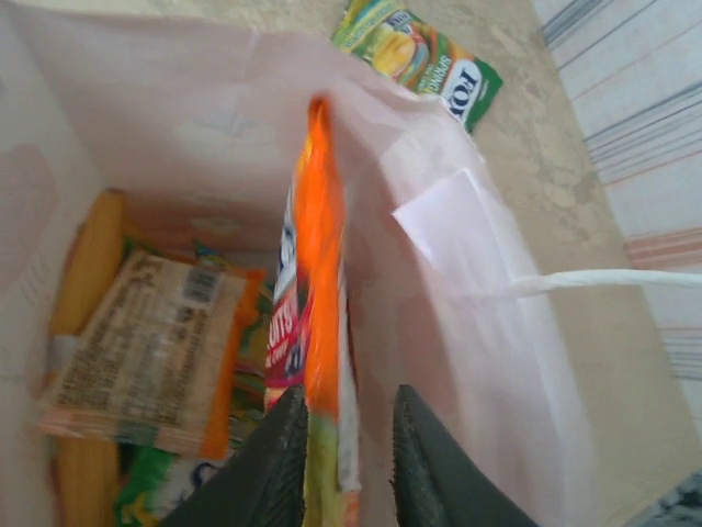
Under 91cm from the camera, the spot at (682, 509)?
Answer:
yes
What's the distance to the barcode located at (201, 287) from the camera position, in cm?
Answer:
Maybe 22cm.
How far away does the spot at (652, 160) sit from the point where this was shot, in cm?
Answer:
About 43cm.
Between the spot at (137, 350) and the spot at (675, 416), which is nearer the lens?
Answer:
The spot at (137, 350), it seems.
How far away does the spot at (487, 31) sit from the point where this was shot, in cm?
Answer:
Looks like 47cm.
